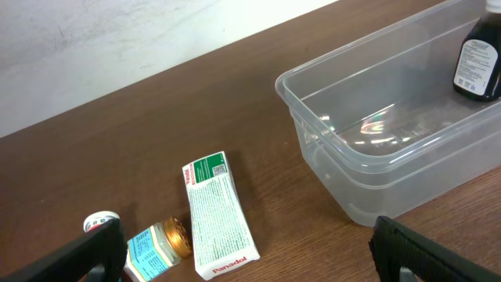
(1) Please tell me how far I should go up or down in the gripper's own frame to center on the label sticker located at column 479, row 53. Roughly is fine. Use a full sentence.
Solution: In the wrist view, the vertical jog that puts the tool tip in line with the label sticker located at column 479, row 53 is 4 cm up.
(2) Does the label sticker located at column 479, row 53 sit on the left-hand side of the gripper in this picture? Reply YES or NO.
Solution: NO
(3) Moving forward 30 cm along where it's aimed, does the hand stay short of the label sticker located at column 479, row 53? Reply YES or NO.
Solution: NO
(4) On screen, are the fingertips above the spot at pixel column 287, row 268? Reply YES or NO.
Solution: YES.
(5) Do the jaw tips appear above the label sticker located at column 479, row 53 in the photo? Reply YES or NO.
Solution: NO.
